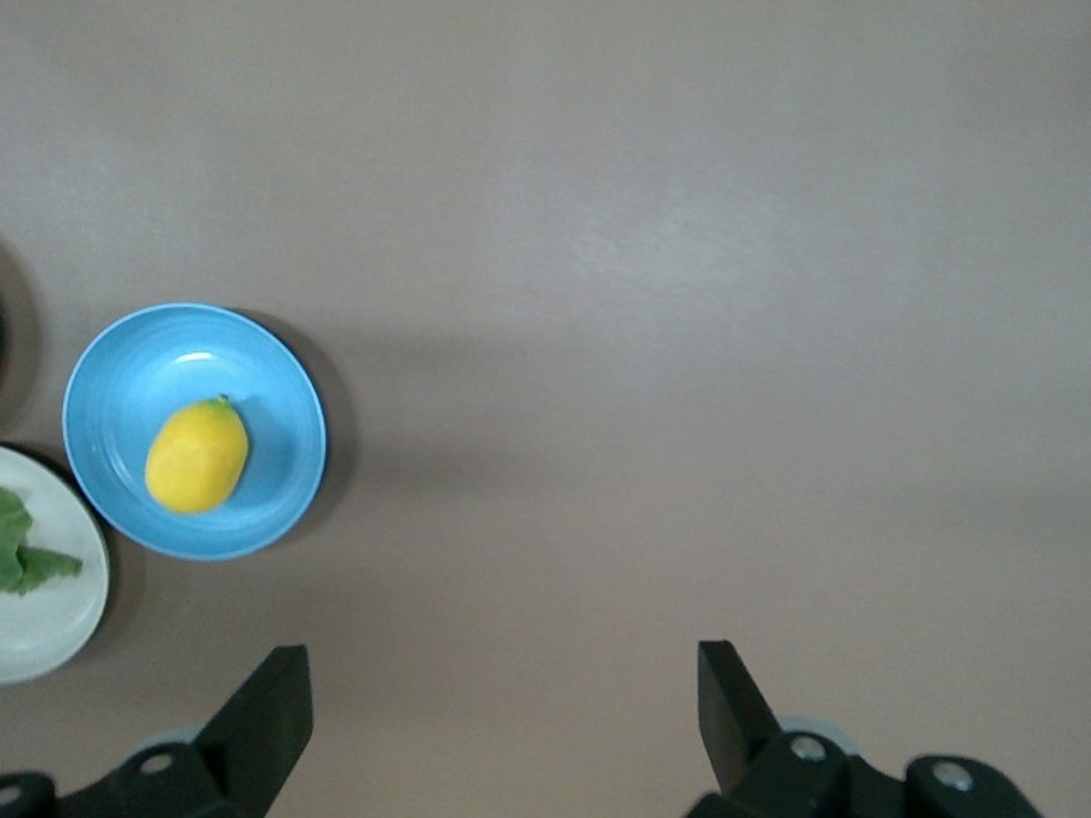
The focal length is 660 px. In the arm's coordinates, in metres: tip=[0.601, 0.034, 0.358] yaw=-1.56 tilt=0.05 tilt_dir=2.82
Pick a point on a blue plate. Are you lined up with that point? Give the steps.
Blue plate: pixel (173, 357)
Where the gripper would land: (538, 415)
Offset right in the picture ≈ -0.276 m
Offset up in the picture ≈ 0.049 m
Picture right, in the arm's axes = (cos(yaw), sin(yaw)) = (cos(-1.56), sin(-1.56)) = (0.011, -1.000)
Picture up, in the arm's axes = (-sin(yaw), cos(yaw)) = (1.000, 0.011)
Move = offset right · picture right + offset up · picture up = -0.276 · (0.011, -1.000) + 0.049 · (1.000, 0.011) = (0.046, 0.277) m
Goal = tip + move = (0.601, 0.034) + (0.046, 0.277) = (0.647, 0.311) m
Length of the move = √(0.046² + 0.277²) = 0.281 m
Lined up (within 0.02 m)? 0.281 ≥ 0.02, so no
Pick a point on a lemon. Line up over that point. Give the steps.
Lemon: pixel (198, 452)
Where the gripper would land: (538, 415)
Offset right in the picture ≈ -0.233 m
Offset up in the picture ≈ -0.013 m
Picture right, in the arm's axes = (cos(yaw), sin(yaw)) = (cos(-1.56), sin(-1.56)) = (0.011, -1.000)
Picture up, in the arm's axes = (-sin(yaw), cos(yaw)) = (1.000, 0.011)
Move = offset right · picture right + offset up · picture up = -0.233 · (0.011, -1.000) + (-0.013) · (1.000, 0.011) = (-0.016, 0.233) m
Goal = tip + move = (0.601, 0.034) + (-0.016, 0.233) = (0.585, 0.267) m
Length of the move = √((-0.016)² + 0.233²) = 0.234 m
Lined up already (within 0.02 m)? 0.234 ≥ 0.02, so no
